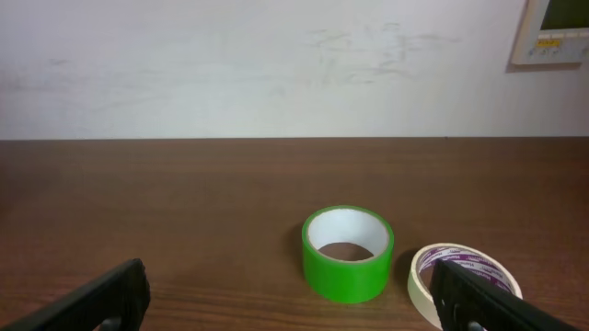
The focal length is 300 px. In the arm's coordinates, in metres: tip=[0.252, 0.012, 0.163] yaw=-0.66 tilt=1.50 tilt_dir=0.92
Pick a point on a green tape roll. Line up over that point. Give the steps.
Green tape roll: at (348, 281)
Spot straight below the gripper: below the image
Error right in the image ~ 0.044 m
Error up in the image ~ 0.120 m
Image right, in the arm's axes = (cos(yaw), sin(yaw)) = (cos(-0.66), sin(-0.66)) = (0.790, -0.613)
Image up, in the arm's axes = (-sin(yaw), cos(yaw)) = (0.613, 0.790)
Move = error right * image right + error up * image up = 0.044 * (0.790, -0.613) + 0.120 * (0.613, 0.790) = (0.108, 0.068) m
Target = tip + move = (0.252, 0.012) + (0.108, 0.068) = (0.360, 0.080) m
Distance to move = sqrt(0.108**2 + 0.068**2) = 0.128 m
Lined up before moving (within 0.02 m)? 0.128 >= 0.02, so no
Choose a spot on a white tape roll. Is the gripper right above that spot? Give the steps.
White tape roll: at (465, 256)
Spot straight below the gripper: below the image
Error right in the image ~ 0.169 m
Error up in the image ~ 0.157 m
Image right, in the arm's axes = (cos(yaw), sin(yaw)) = (cos(-0.66), sin(-0.66)) = (0.790, -0.613)
Image up, in the arm's axes = (-sin(yaw), cos(yaw)) = (0.613, 0.790)
Move = error right * image right + error up * image up = 0.169 * (0.790, -0.613) + 0.157 * (0.613, 0.790) = (0.230, 0.020) m
Target = tip + move = (0.252, 0.012) + (0.230, 0.020) = (0.482, 0.032) m
Distance to move = sqrt(0.230**2 + 0.020**2) = 0.231 m
Lined up (within 0.02 m)? 0.231 >= 0.02, so no
